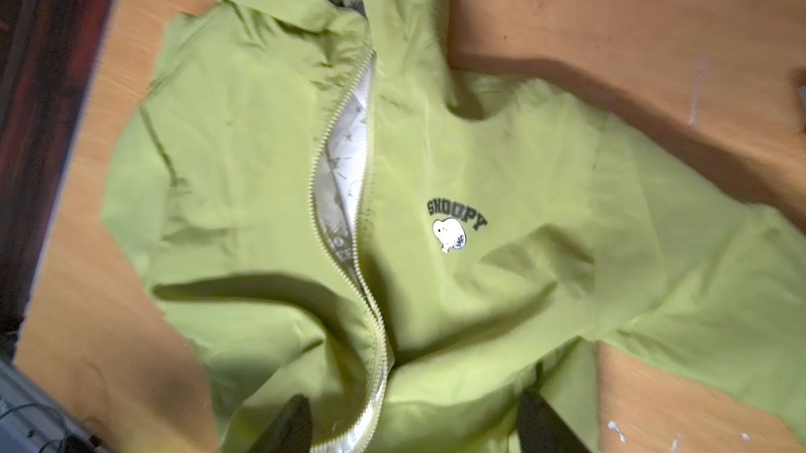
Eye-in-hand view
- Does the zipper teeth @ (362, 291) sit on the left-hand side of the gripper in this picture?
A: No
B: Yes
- B: Yes
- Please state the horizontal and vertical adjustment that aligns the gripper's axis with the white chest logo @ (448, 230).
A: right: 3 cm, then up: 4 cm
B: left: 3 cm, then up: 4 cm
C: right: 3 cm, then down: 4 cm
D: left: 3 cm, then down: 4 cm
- C: right: 3 cm, then down: 4 cm
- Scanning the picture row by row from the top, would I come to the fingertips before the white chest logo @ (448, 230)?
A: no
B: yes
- A: no
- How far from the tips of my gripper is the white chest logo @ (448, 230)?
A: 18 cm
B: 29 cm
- A: 18 cm
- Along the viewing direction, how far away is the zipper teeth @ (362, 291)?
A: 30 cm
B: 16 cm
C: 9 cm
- A: 30 cm
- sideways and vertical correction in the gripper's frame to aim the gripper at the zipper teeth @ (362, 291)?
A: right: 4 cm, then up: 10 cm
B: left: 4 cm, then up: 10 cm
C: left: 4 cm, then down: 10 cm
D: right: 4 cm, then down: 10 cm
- C: left: 4 cm, then down: 10 cm
